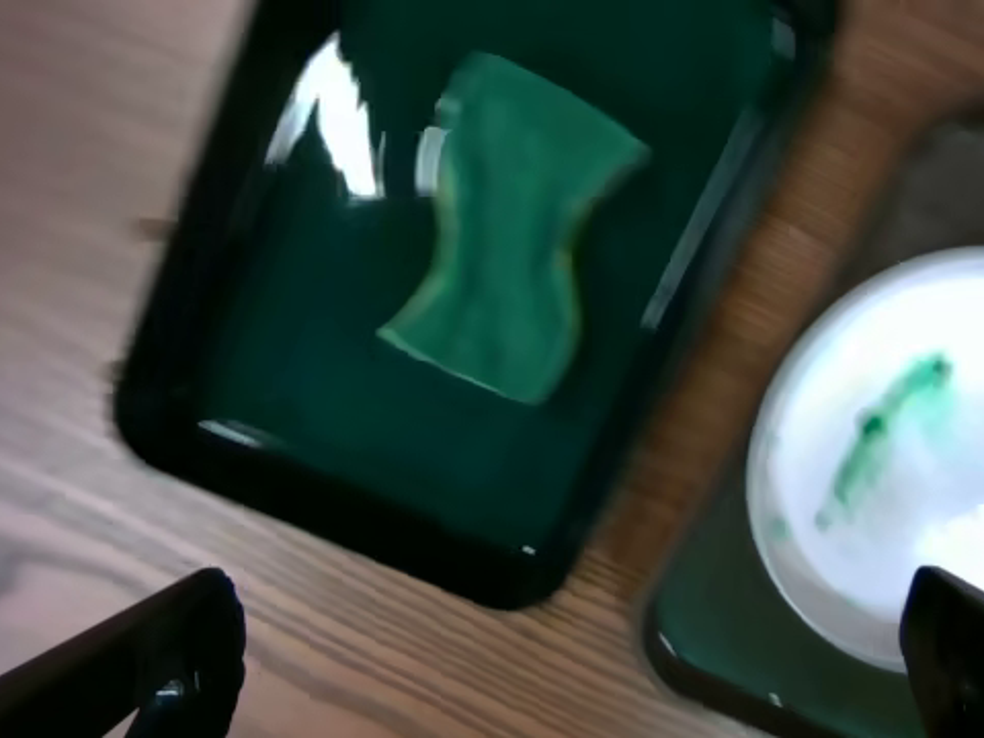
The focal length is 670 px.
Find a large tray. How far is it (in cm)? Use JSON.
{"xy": [277, 408], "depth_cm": 28.6}
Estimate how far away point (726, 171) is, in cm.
27.3
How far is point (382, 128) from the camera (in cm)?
26.5
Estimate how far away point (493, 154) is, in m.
0.26
